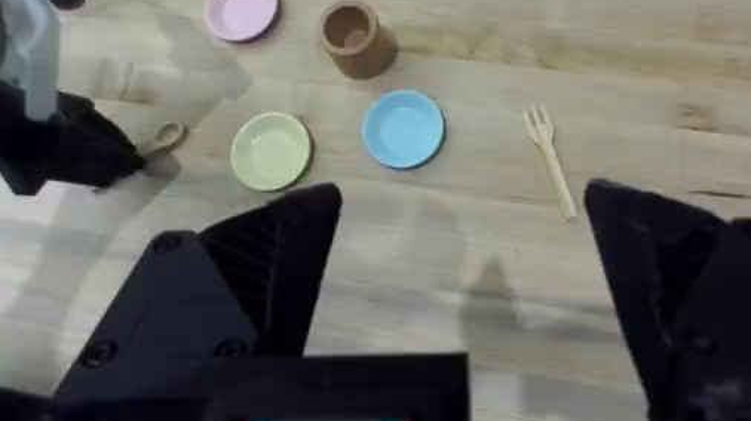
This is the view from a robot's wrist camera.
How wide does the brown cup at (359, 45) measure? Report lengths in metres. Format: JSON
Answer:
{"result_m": 0.055}
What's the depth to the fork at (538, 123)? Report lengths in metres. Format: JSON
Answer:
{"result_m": 0.519}
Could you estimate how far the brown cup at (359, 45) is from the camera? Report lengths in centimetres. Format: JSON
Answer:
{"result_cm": 49.7}
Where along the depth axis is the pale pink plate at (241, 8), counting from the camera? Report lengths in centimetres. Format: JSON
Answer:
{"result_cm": 58.5}
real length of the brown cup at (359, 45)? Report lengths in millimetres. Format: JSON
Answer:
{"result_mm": 80}
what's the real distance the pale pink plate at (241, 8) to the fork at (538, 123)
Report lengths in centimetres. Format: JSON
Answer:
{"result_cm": 34.2}
